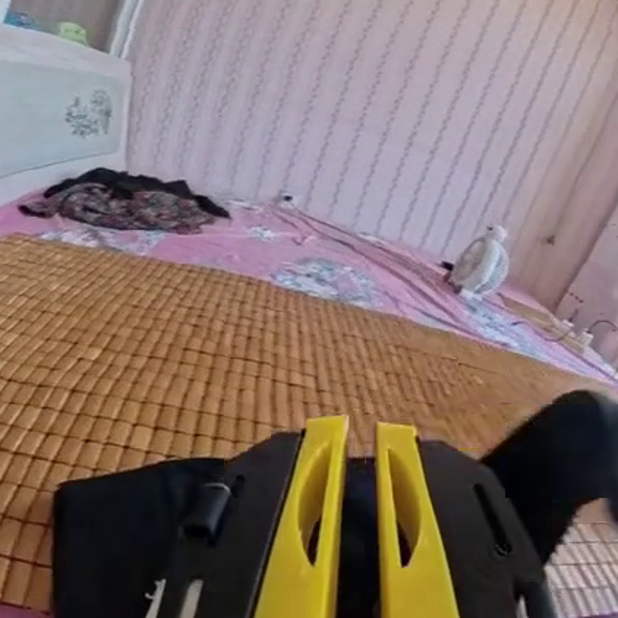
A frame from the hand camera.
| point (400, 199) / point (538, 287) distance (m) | 1.11 |
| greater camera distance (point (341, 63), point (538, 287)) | point (538, 287) |
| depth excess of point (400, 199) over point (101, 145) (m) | 0.55 |
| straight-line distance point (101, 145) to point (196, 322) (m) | 1.45 |
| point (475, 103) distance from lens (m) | 2.05 |
